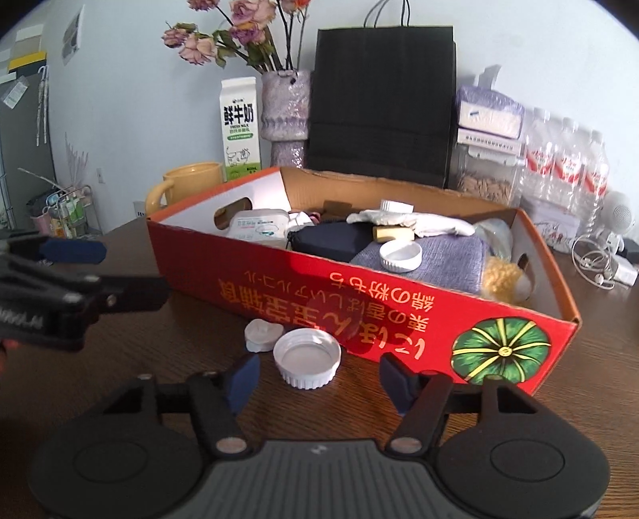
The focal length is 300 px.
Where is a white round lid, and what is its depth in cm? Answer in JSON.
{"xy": [307, 355], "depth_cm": 18.3}
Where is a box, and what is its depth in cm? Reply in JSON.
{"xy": [462, 335], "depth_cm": 14.8}
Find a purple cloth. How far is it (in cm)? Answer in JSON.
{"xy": [453, 262], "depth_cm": 18.7}
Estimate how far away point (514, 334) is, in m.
0.132
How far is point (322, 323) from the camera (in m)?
0.189
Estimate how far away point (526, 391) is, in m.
0.146
